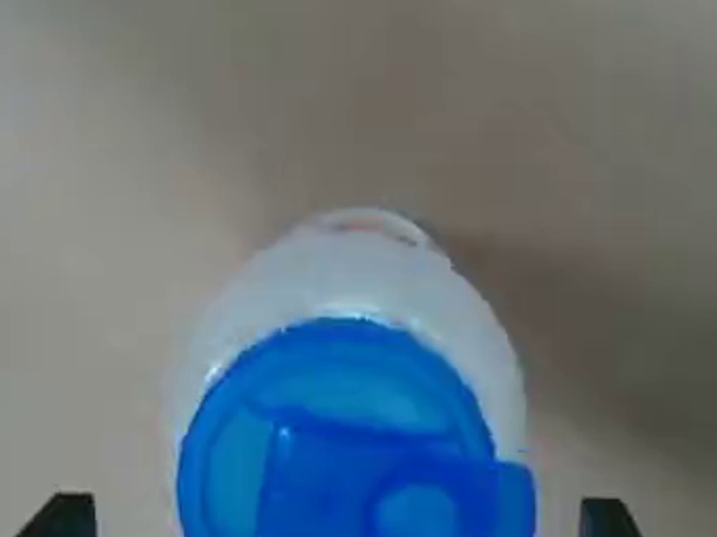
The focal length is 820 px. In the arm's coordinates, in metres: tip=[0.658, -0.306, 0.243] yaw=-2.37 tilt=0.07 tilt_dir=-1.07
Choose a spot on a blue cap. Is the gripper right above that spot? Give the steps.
Blue cap: at (343, 476)
Where the gripper would land: (343, 510)
Gap right in the image: about 0.001 m
Gap up in the image: about 0.011 m
Image right, in the arm's axes = (cos(yaw), sin(yaw)) = (cos(-2.37), sin(-2.37)) = (-0.717, -0.697)
Image up, in the arm's axes = (-sin(yaw), cos(yaw)) = (0.697, -0.717)
Move = gap right * image right + gap up * image up = 0.001 * (-0.717, -0.697) + 0.011 * (0.697, -0.717) = (0.007, -0.009) m
New position = tip + move = (0.658, -0.306) + (0.007, -0.009) = (0.665, -0.315) m
Length of the move = sqrt(0.007^2 + (-0.009)^2) = 0.011 m
Lined up (within 0.02 m)? 0.011 < 0.02, so yes
